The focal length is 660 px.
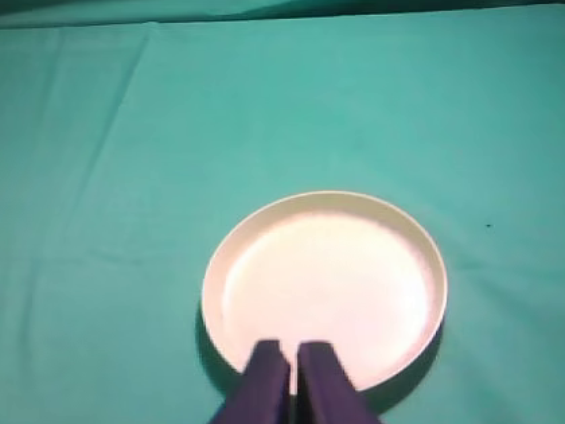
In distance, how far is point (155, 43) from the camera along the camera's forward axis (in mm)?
782

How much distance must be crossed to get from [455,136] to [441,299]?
192 mm

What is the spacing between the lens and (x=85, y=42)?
0.806 metres

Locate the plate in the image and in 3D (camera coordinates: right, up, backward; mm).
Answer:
(332, 275), at (40, -50, -523)

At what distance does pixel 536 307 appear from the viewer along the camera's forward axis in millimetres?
482

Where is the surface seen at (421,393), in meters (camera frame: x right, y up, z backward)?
(0.095, -0.123, -0.454)

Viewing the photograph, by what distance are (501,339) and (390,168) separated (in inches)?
7.35

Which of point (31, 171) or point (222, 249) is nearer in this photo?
point (222, 249)

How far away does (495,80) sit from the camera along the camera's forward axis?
0.644m

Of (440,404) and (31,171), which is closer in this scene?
(440,404)

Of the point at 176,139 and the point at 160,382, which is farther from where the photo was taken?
the point at 176,139

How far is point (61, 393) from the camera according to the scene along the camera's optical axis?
0.493 metres

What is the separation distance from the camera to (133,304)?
539 mm

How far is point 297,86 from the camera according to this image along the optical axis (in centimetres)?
68.8

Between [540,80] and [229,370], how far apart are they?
40.4 centimetres

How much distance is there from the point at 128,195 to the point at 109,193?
21 millimetres

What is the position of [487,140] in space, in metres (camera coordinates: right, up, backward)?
(0.186, 0.065, -0.594)

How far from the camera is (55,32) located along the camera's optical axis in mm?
831
